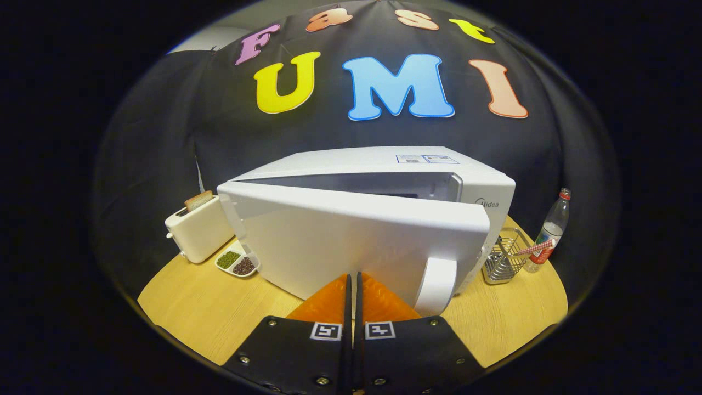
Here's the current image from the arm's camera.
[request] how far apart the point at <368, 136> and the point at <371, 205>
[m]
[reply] 0.493 meters.
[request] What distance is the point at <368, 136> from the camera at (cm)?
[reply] 53.9 centimeters.
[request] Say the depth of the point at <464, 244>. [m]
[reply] 0.094 meters.
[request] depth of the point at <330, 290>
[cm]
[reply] 11.3 centimeters.
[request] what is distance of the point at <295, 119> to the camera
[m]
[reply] 0.556 meters.
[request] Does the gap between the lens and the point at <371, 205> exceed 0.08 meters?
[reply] Yes.
